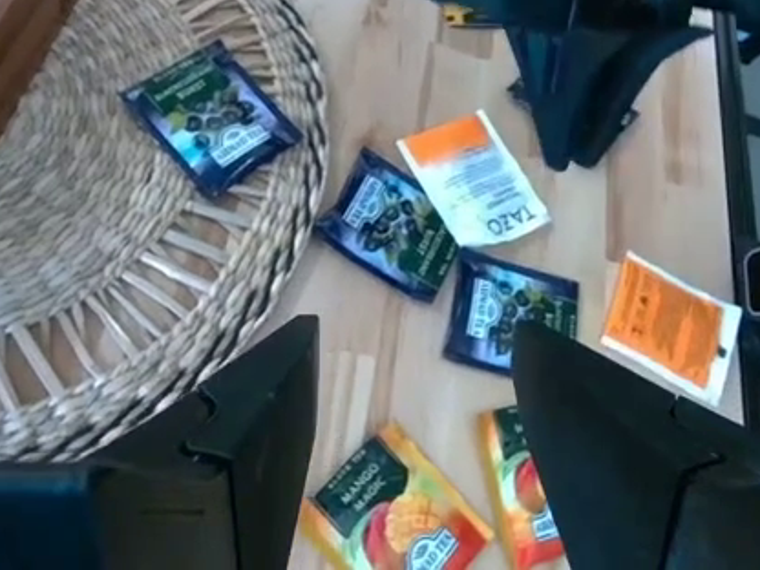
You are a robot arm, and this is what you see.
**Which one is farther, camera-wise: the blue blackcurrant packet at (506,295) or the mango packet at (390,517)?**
blue blackcurrant packet

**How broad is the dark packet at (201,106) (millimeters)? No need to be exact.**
74

